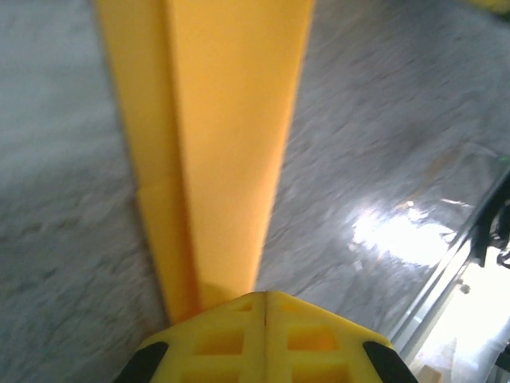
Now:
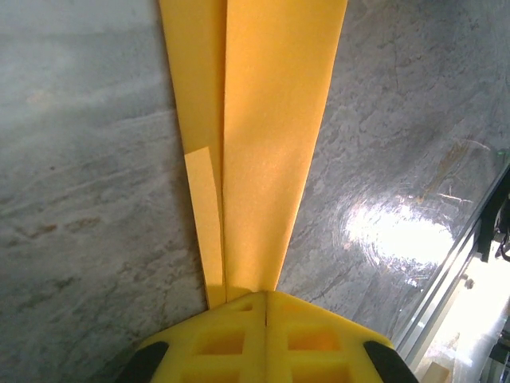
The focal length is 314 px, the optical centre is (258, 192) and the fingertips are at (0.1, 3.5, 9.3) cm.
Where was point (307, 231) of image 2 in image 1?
[280, 233]
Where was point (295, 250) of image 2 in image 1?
[268, 251]
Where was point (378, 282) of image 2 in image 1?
[359, 283]
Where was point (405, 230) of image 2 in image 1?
[388, 234]
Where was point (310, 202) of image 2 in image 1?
[282, 207]
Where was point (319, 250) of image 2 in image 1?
[294, 251]
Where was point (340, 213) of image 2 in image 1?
[315, 217]
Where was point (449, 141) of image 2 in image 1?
[435, 149]
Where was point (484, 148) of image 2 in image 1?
[477, 155]
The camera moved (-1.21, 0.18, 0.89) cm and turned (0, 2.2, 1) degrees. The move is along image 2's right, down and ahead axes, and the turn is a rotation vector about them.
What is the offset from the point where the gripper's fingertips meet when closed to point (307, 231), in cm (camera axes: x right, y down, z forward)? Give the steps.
Same point in image 1: (280, 233)
Lens distortion: small
Corrected for the turn = (280, 233) rotated by (0, -2.2, -1) degrees = (269, 233)
Disparity in x = 269 - 307 = -38 px
Pixels from centre = 269 - 258 = 11 px
Depth = (focal length × move right - pixels from centre × move ahead) / disparity = (314 × (-1.21) - 11 × 0.89) / (-38) = (-379.94 - 9.79) / (-38) = -389.73 / (-38) = 10.3 cm
Right of the camera = (x - centre x) × depth / focal length = (307 - 258) × 10.3 / 314 = 1.6 cm
Down from the camera = (y - centre y) × depth / focal length = (231 - 192) × 10.3 / 314 = 1.3 cm
Offset = (right, down, depth) - fingertips = (1.6, 1.3, 10.3) - (0.1, 3.5, 9.3) = (1.5, -2.2, 1.0) cm
If I closed now, would that point be between the fingertips? no
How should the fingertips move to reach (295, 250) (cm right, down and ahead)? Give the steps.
Same point in image 1: (268, 251)
Lens distortion: small
Corrected for the turn = (268, 251) rotated by (0, -2.2, -1) degrees = (257, 251)
Disparity in x = 257 - 295 = -38 px
Pixels from centre = 257 - 258 = -1 px
Depth = (focal length × move right - pixels from centre × move ahead) / disparity = (314 × (-1.21) - (-1) × 0.89) / (-38) = (-379.94 - (-0.89)) / (-38) = -379.05 / (-38) = 10.0 cm
Right of the camera = (x - centre x) × depth / focal length = (295 - 258) × 10.0 / 314 = 1.2 cm
Down from the camera = (y - centre y) × depth / focal length = (250 - 192) × 10.0 / 314 = 1.8 cm
Offset = (right, down, depth) - fingertips = (1.2, 1.8, 10.0) - (0.1, 3.5, 9.3) = (1.1, -1.7, 0.7) cm
If I closed now, would that point be between the fingertips? maybe
